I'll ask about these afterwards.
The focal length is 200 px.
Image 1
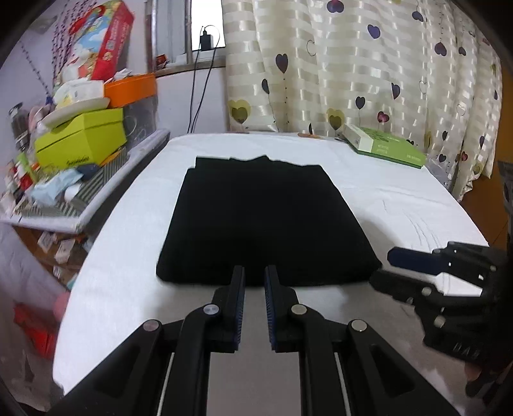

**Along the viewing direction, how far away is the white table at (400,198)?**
About 29.2 cm from the camera.

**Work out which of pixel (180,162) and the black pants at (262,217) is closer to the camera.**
The black pants at (262,217) is closest.

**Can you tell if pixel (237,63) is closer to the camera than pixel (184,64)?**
Yes

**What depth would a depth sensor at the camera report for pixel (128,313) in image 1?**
Approximately 14.5 cm.

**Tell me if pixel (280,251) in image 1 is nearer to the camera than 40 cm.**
Yes

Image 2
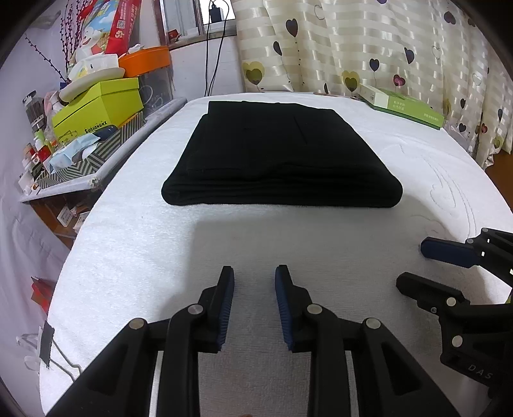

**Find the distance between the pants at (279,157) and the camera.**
The camera is 15.7 cm from the pants at (279,157).

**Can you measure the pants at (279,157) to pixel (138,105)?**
I get 48.4 cm.

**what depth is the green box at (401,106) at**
Somewhere near 32.1 cm.

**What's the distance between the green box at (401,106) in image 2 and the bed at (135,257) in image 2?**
58.8 cm

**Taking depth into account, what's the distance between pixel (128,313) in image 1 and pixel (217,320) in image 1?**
roughly 13.3 cm

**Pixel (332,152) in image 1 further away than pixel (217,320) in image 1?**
Yes

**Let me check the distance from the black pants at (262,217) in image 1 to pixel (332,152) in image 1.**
The distance is about 31.1 cm.

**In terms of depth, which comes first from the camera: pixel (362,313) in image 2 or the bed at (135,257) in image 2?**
Closer: pixel (362,313) in image 2

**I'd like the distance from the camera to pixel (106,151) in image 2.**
Approximately 30.0 cm.

